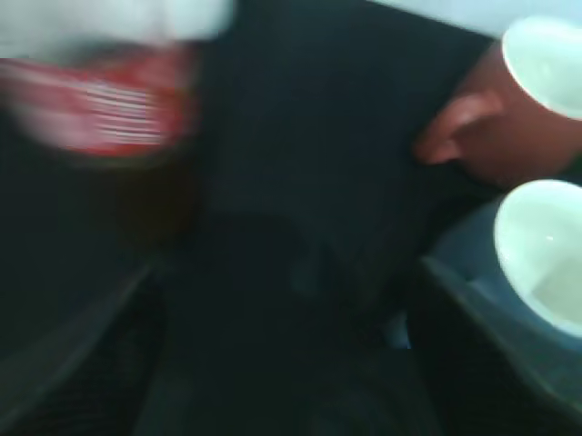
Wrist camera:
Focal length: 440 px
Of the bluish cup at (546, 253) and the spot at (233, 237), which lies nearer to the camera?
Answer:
bluish cup at (546, 253)
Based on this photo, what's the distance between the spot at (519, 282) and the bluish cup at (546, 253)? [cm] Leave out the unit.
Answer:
2.1
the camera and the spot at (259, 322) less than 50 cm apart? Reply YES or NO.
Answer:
YES
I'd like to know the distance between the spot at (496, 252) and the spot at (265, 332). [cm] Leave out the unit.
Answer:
13.0
